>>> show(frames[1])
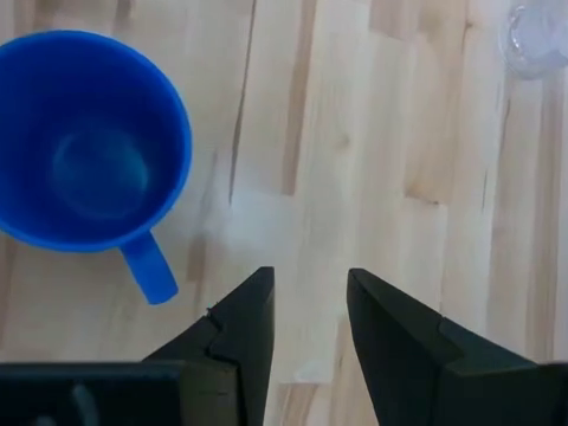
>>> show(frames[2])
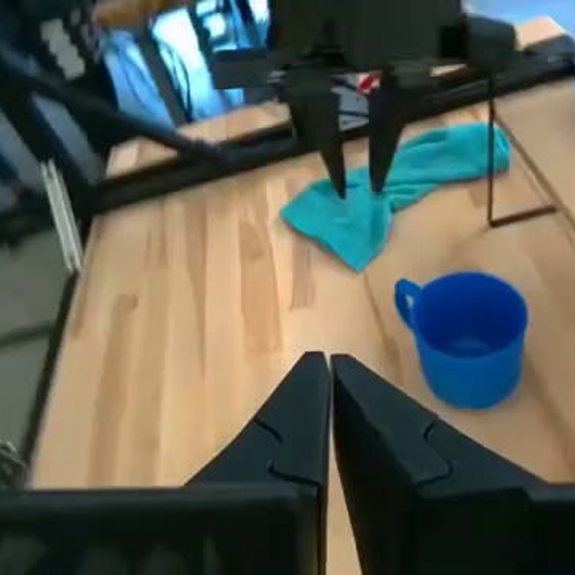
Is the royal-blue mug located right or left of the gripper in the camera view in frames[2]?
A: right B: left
A
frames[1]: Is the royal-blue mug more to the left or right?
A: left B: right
A
